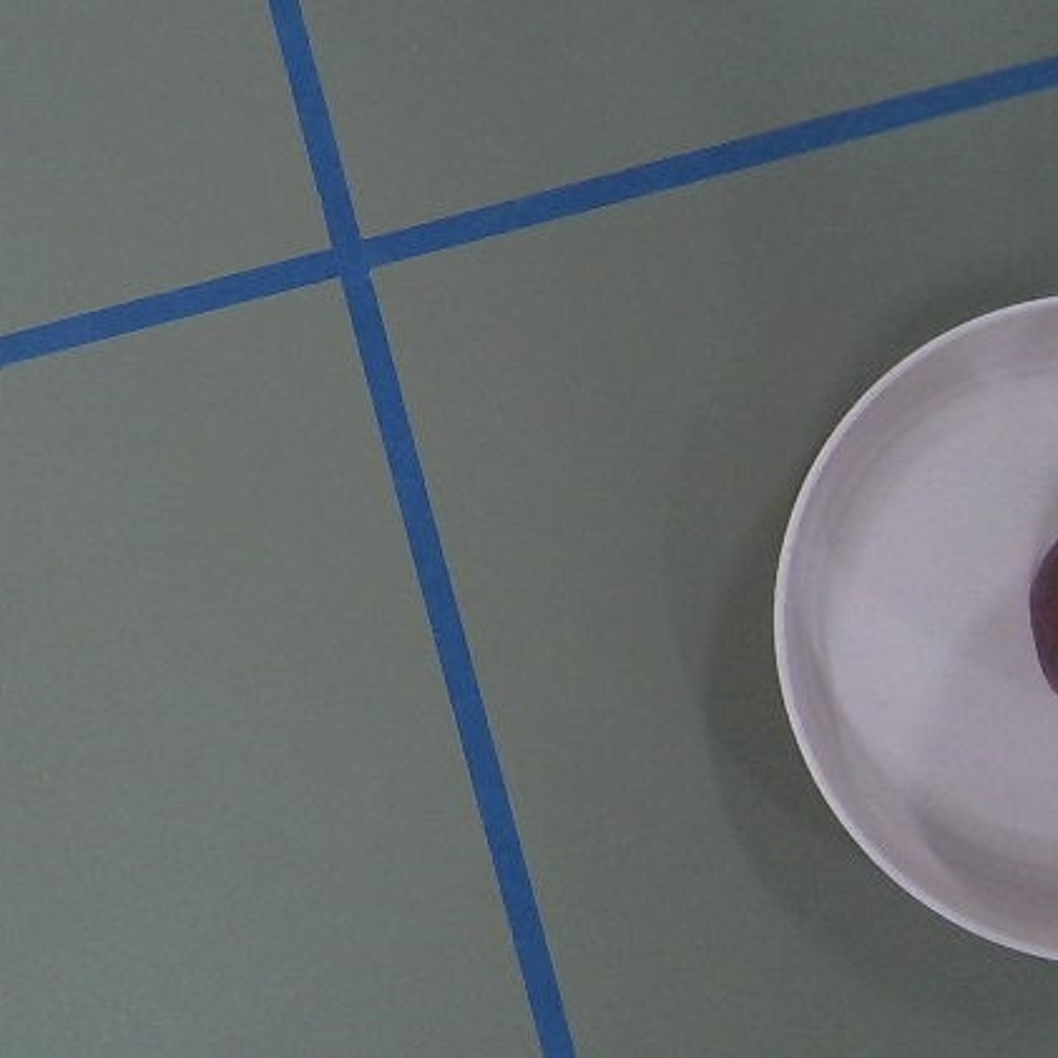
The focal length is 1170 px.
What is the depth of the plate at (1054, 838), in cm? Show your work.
True size: about 18.6 cm
Edge pixels: (991, 315), (991, 938)
Size in pixels = 938 - 315 = 623 px
Depth = focal length * true size / size in pixels = 1170 * 18.6 / 623 = 34.9 cm
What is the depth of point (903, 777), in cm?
36.6
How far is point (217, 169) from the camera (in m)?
0.39
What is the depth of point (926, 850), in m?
0.36
